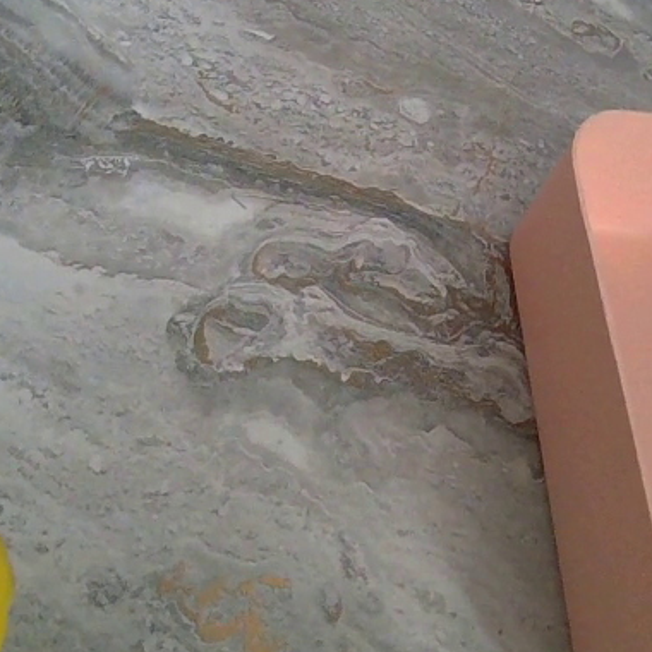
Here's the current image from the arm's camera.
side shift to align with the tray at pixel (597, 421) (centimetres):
5.5 right
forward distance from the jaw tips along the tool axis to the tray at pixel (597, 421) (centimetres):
5.3
